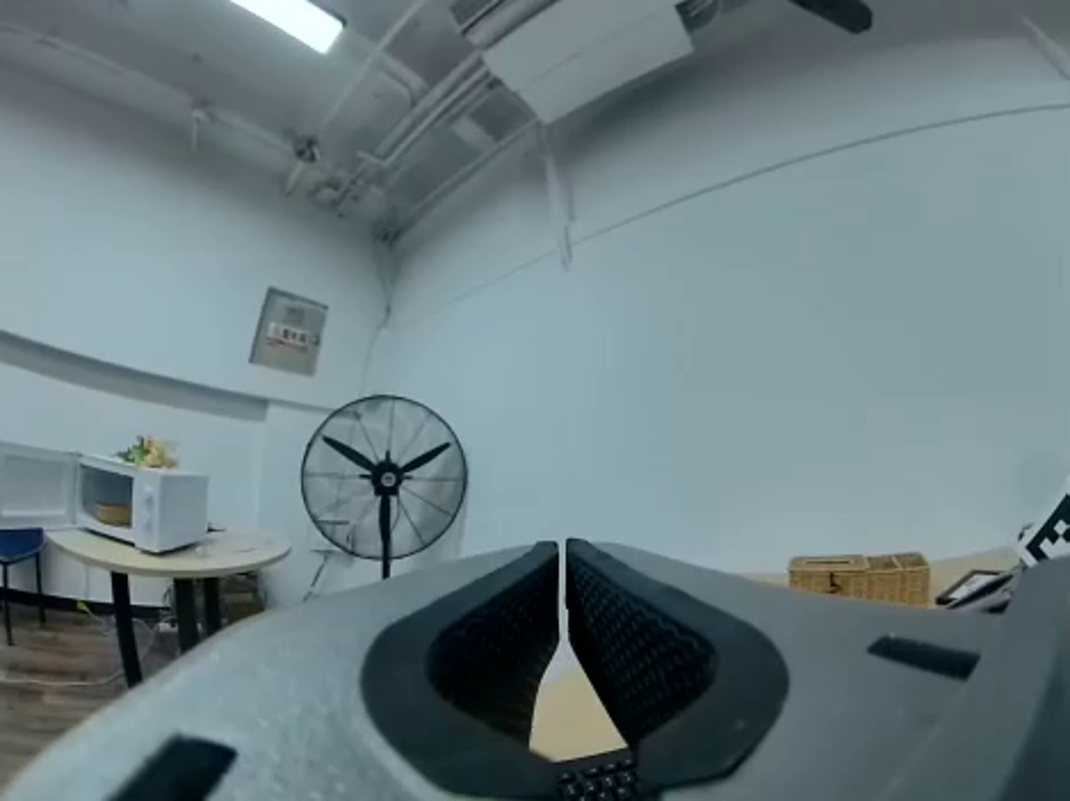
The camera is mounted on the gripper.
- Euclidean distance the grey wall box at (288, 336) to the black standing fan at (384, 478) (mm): 1375
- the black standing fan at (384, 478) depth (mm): 1415
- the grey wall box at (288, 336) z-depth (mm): 2008
